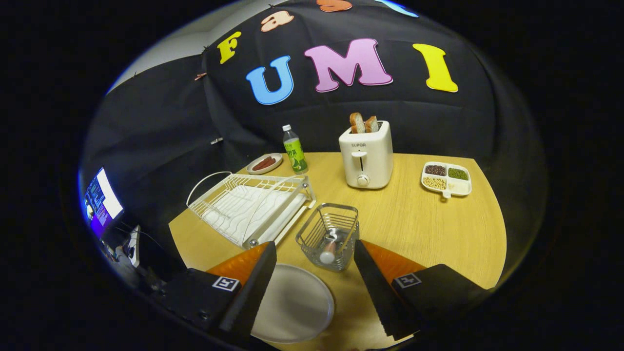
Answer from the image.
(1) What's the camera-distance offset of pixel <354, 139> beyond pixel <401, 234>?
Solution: 90 millimetres
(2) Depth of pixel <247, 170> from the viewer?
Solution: 737 millimetres
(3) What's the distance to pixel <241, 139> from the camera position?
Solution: 998 millimetres
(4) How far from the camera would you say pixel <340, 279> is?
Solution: 228 millimetres
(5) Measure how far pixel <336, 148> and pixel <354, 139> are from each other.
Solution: 400 millimetres
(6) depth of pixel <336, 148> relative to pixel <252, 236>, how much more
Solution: 493 millimetres
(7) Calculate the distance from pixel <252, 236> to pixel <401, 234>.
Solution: 291 millimetres
